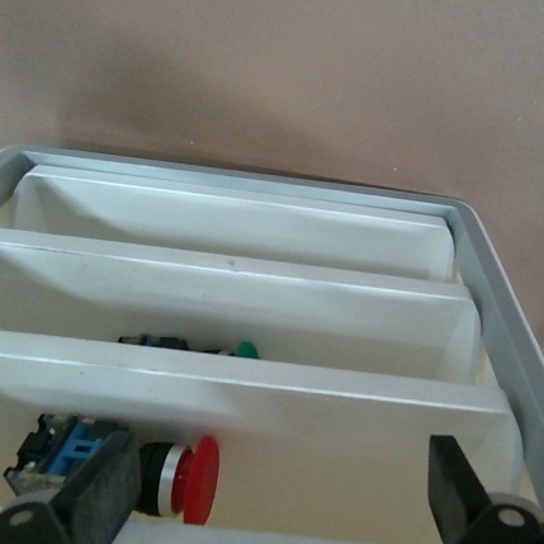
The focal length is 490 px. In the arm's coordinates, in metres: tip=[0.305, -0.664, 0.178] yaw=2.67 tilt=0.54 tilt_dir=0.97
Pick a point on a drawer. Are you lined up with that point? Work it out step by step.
Drawer: pixel (222, 386)
Where the gripper would land: (285, 462)
Offset right in the image ≈ -0.027 m
Offset up in the image ≈ 0.003 m
Image right, in the arm's axes = (cos(yaw), sin(yaw)) = (cos(2.67), sin(2.67)) = (-0.891, 0.454)
Image up, in the arm's axes = (-sin(yaw), cos(yaw)) = (-0.454, -0.891)
Move = offset right * image right + offset up * image up = -0.027 * (-0.891, 0.454) + 0.003 * (-0.454, -0.891) = (0.023, -0.015) m
Target = tip + move = (0.305, -0.664) + (0.023, -0.015) = (0.328, -0.679) m
Length of the move = sqrt(0.023^2 + (-0.015)^2) = 0.027 m
Lined up (within 0.02 m)? 0.027 >= 0.02, so no
